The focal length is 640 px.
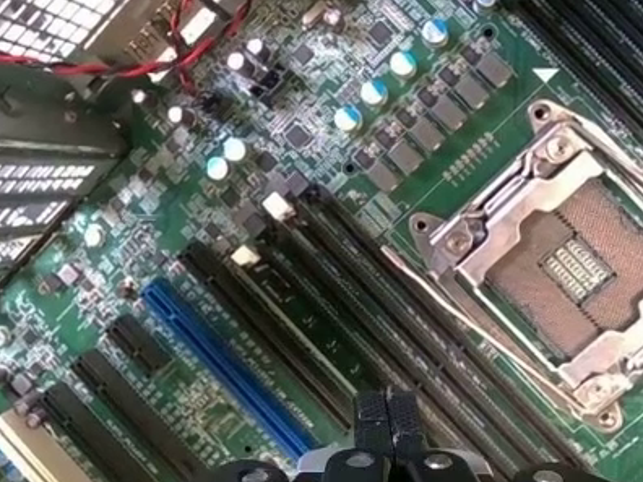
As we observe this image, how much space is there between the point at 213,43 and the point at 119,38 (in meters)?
0.03

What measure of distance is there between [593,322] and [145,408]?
167 millimetres

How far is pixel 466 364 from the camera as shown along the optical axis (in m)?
0.22

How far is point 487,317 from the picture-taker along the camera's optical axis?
223 mm

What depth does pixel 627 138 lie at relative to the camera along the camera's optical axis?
0.21 meters

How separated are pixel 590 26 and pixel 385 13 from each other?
0.224 feet

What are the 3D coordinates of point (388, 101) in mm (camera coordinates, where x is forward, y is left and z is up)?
(223, -24, 49)

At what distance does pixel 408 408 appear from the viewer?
0.14m

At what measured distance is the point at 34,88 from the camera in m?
0.20

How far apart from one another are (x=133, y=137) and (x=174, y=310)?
2.65 inches

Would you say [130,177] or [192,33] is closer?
[192,33]

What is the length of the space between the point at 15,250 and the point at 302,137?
116mm

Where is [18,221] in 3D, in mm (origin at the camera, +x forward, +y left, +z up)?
(221, 104, 7)

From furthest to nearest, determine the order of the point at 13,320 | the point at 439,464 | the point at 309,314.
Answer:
the point at 13,320
the point at 309,314
the point at 439,464

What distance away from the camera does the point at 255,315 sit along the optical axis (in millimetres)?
228

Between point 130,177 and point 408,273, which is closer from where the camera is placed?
point 408,273

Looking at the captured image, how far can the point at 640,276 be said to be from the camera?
21.2cm

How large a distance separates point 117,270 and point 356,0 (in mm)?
134

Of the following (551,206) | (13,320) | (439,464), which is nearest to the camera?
(439,464)

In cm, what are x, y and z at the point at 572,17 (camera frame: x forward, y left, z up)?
(20.6, -8.2, 7.4)

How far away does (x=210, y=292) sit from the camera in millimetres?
231

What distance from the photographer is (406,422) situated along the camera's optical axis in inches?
5.27

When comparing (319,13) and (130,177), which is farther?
(130,177)
